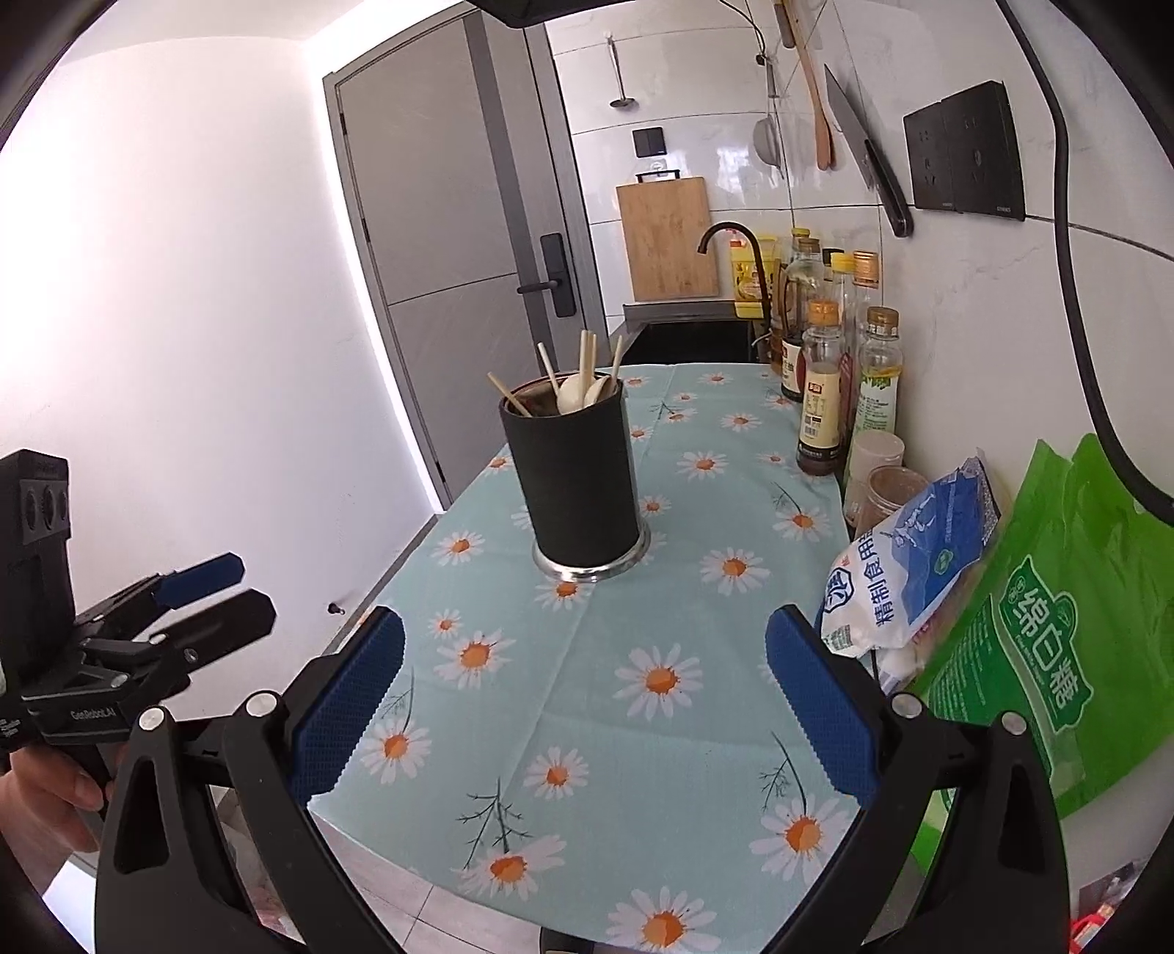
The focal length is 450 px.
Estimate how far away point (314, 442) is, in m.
1.427
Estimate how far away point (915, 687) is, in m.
0.219
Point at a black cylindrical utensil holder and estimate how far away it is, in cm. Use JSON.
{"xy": [580, 483], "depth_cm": 36.6}
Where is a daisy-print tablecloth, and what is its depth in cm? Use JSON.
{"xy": [697, 588], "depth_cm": 37.8}
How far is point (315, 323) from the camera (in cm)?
136.6
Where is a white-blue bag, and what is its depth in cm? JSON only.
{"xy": [909, 564], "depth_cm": 24.5}
